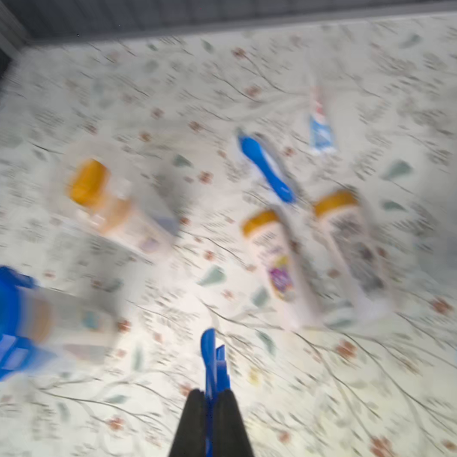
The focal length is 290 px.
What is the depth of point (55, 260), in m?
0.422
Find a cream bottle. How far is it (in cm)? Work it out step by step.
Pixel: (263, 230)
Edges: (256, 214), (305, 326)
Span in pixels = √((305 − 256)² + (326 − 214)²) = 122 px
Physical span ≈ 12.1 cm
Depth = focal length × physical span / span in pixels = 290 × 12.1 / 122 = 28.8 cm
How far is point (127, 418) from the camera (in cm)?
31.9
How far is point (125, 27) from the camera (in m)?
0.549
